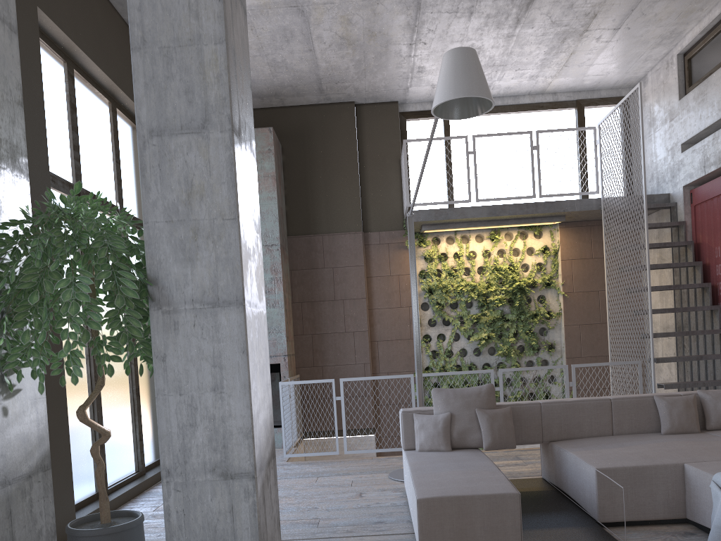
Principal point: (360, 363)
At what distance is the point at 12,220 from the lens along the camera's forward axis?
2740mm

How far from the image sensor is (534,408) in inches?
216

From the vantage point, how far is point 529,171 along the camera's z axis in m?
9.67

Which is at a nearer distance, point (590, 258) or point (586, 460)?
point (586, 460)

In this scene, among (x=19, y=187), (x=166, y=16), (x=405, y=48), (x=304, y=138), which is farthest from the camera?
(x=304, y=138)

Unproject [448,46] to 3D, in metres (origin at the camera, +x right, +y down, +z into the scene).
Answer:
(1.12, -4.04, 7.87)

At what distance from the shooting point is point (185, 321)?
2.59m

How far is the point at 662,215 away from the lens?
29.2ft

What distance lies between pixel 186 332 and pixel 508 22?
6.64m

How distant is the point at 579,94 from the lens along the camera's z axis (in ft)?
31.4

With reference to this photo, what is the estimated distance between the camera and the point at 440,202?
8.69 m

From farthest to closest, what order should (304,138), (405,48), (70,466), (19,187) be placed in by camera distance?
1. (304,138)
2. (405,48)
3. (70,466)
4. (19,187)

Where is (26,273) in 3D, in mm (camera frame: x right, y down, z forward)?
(-1326, -357, 2451)

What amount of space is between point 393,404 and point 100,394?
190 inches

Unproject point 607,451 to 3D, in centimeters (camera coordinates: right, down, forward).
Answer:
(193, 69, 481)

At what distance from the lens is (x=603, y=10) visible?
721 centimetres

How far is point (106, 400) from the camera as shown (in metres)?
6.22

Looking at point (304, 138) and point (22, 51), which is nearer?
point (22, 51)

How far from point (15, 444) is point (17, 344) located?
1.55 ft

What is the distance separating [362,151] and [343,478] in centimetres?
543

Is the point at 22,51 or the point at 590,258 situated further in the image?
the point at 590,258

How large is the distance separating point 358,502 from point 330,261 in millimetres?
4894

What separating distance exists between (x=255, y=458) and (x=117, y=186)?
17.2 ft
